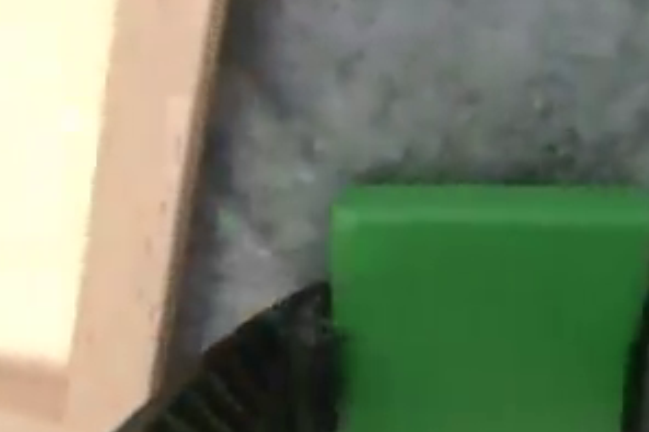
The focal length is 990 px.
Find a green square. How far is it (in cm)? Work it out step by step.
Pixel: (492, 332)
Opposite edges: (336, 331), (639, 331)
Size in the image = 639 - 336 = 303 px
Physical size: about 3.3 cm
Distance from the camera = focal length * physical size / size in the image = 990 * 3.3 / 303 = 10.8 cm
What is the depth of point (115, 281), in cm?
11.0
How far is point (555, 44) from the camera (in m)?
0.111
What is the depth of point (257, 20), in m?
0.110
